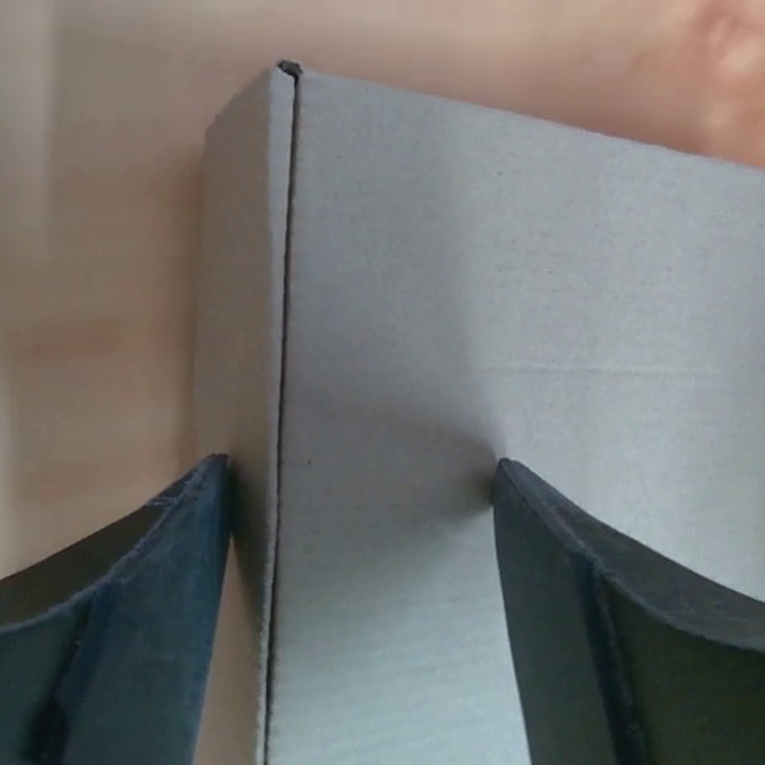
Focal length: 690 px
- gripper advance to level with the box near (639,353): 32 millimeters.
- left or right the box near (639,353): Right.
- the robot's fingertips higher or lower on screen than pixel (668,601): Higher.
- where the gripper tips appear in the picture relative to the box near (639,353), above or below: Below.
